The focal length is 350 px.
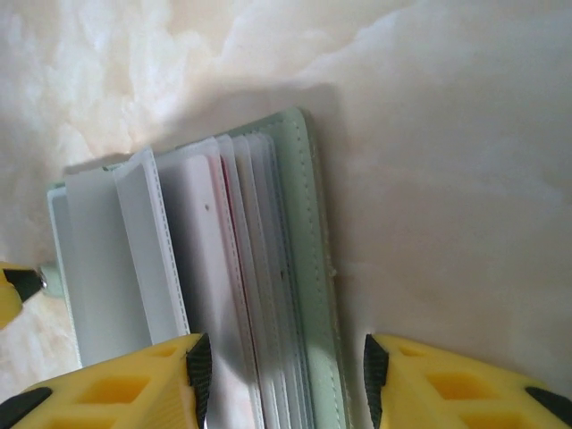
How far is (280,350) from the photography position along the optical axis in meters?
0.098

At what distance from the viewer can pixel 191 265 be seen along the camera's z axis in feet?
0.330

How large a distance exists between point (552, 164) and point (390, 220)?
0.033m

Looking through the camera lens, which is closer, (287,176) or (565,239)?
(565,239)

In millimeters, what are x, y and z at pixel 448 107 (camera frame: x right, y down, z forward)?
(34, -23, 74)

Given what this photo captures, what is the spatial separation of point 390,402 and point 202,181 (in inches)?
2.64

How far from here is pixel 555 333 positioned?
69 millimetres

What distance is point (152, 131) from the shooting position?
13.4 cm

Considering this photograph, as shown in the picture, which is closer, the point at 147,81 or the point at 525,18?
the point at 525,18

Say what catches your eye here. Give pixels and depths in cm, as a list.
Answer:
- pockets (206, 259): 9.4 cm

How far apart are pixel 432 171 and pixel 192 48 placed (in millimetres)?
86

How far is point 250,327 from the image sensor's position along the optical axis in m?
0.095

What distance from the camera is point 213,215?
0.090 m

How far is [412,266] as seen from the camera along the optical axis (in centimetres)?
8.3

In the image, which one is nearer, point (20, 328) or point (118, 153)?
point (118, 153)

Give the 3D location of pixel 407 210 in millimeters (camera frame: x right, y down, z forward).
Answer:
(28, -2, 82)

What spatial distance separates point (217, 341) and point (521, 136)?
3.47 inches

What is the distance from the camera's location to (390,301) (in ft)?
0.288
